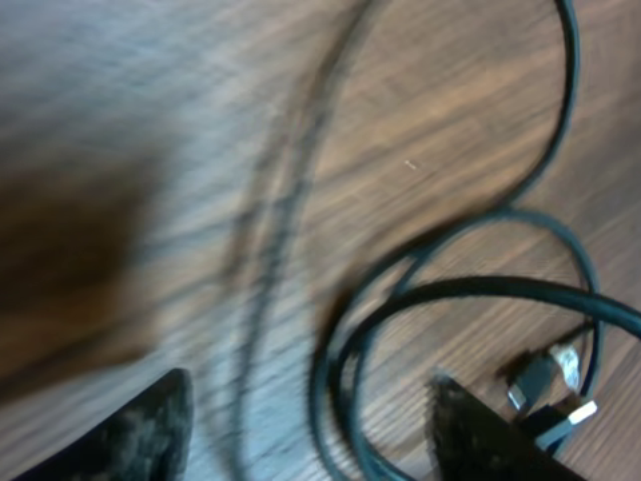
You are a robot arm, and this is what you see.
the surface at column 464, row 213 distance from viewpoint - 149 millimeters.
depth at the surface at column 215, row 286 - 111 millimeters.
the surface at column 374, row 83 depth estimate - 123 millimeters.
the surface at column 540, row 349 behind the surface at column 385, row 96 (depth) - 60 millimeters.
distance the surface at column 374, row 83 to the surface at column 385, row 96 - 5 millimeters.
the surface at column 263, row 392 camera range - 123 millimeters.
